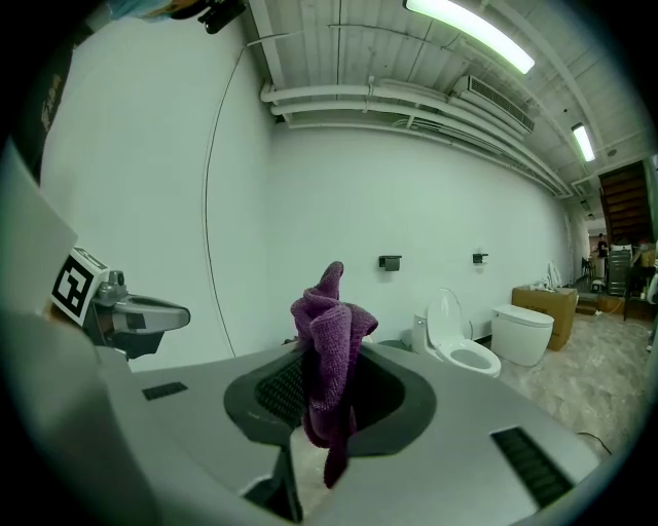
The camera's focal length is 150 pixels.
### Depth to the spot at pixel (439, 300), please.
It's about 3.4 feet away.

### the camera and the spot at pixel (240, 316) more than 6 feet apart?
no

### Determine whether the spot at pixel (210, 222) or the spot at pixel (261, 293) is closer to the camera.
The spot at pixel (210, 222), I think.

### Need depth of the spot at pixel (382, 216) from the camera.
Looks like 4.5 feet.

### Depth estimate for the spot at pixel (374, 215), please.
That's 4.5 feet.

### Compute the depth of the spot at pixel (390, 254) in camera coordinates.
Maybe 4.5 feet.

